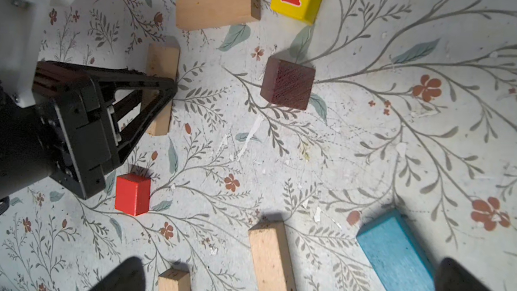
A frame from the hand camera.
1. Which should a helper touch first if told to work through the objects from left to right in this photo, the blue plank seen at x=388, y=242 or the red cube seen at x=132, y=187?
the red cube
2. Scrolling through this picture from its lower end, which of the tan plank seen at x=269, y=242 or the red cube seen at x=132, y=187 do you come across first?
the tan plank
3. If I pad the canvas so the blue plank seen at x=388, y=242 ends up centred, which side needs the extra padding, left or right?
right
4. Knock the red cube seen at x=132, y=187 into the tan plank seen at x=269, y=242: which way does the tan plank seen at x=269, y=242 go on camera, right or left?
right
5. Picture a shutter sliding up over the image from the bottom. Which gets covered first: the tan plank seen at x=269, y=242 or the red cube seen at x=132, y=187?
the tan plank
